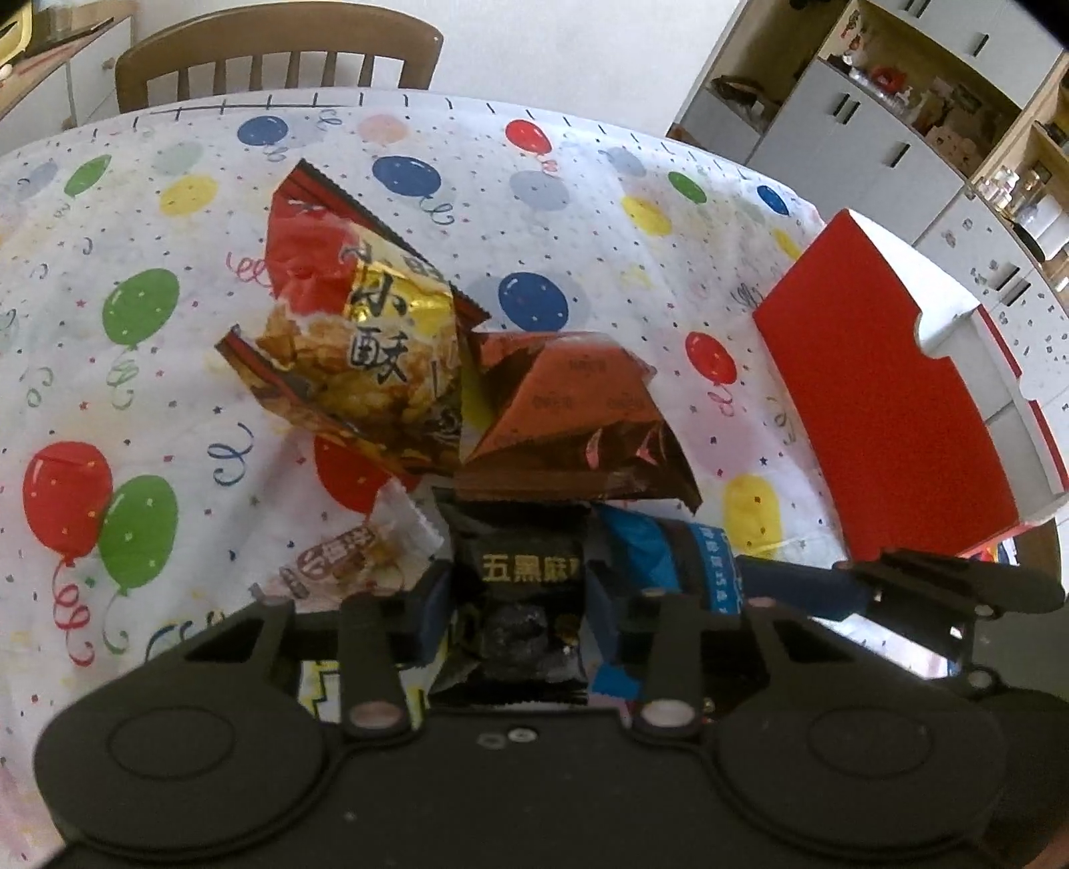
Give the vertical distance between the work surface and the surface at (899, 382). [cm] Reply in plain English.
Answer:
Its height is 7.1 centimeters.
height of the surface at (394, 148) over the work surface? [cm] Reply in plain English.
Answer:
It's 0.0 centimeters up.
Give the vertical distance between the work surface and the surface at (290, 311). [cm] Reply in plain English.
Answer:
Its height is 5.9 centimeters.
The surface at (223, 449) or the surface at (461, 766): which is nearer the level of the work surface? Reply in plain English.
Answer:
The surface at (223, 449) is lower.
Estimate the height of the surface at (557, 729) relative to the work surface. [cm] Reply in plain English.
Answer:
It's 10.2 centimeters up.
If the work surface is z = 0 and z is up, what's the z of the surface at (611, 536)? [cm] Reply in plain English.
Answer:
It's 3.2 centimeters up.
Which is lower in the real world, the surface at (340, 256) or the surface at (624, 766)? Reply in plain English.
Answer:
It's the surface at (340, 256).
